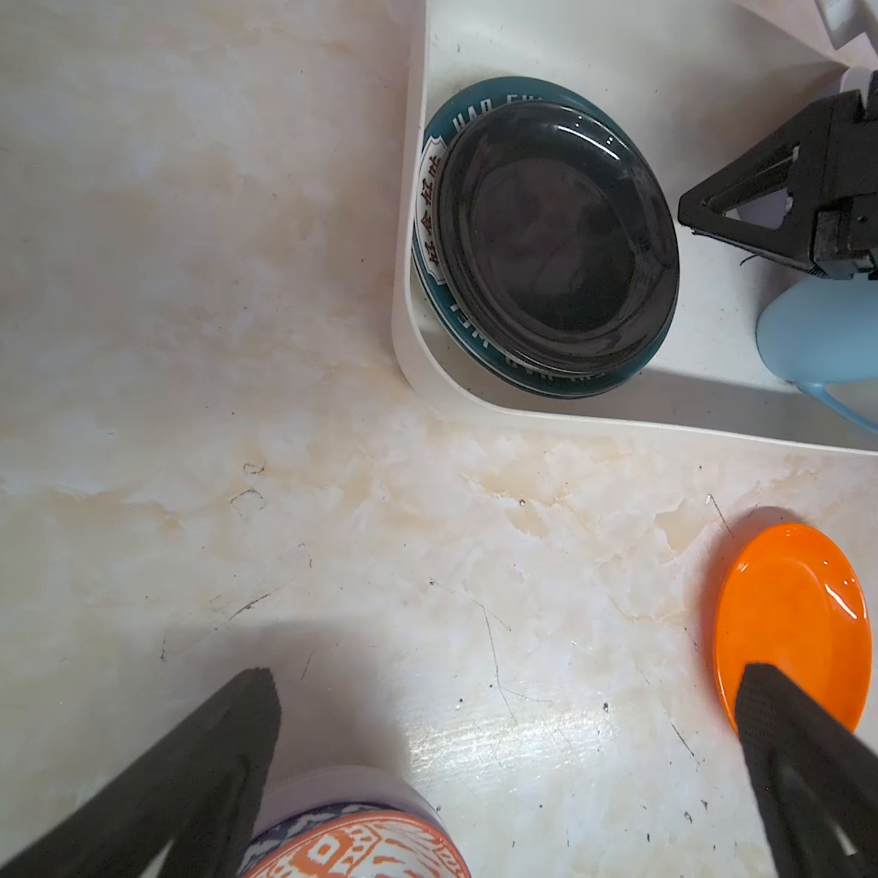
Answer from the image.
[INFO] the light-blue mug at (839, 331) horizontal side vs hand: right
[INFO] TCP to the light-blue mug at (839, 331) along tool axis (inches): 10
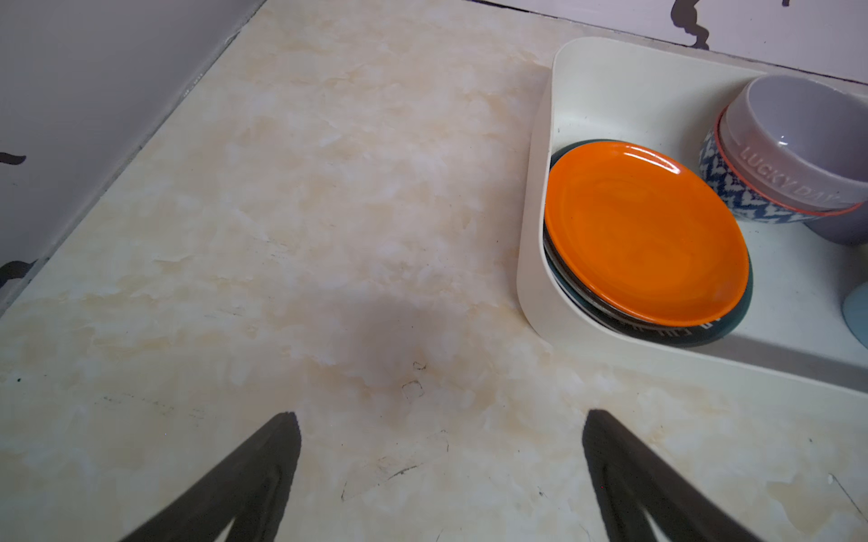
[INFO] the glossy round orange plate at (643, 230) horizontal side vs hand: right
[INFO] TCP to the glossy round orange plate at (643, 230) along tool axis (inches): 6
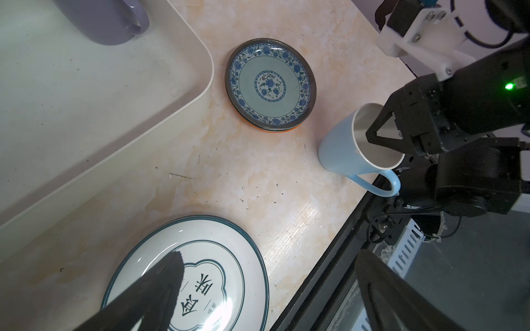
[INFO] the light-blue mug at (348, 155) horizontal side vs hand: right
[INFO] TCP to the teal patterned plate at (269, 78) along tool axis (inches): 11
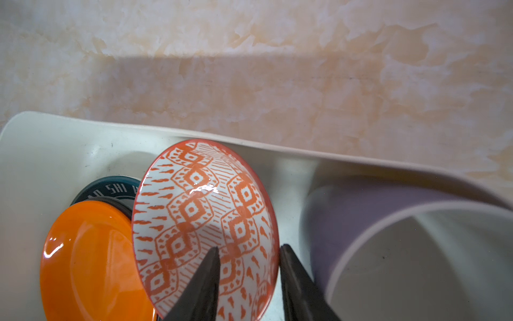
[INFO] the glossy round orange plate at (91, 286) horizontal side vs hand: left
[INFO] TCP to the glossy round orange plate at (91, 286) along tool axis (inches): 2
